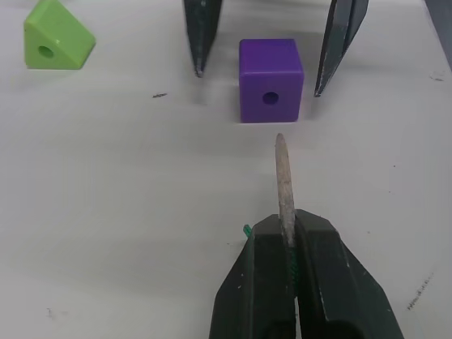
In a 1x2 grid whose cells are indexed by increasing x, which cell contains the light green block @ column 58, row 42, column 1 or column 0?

column 0

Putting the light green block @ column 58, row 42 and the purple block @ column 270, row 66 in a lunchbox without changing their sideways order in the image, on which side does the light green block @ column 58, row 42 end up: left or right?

left

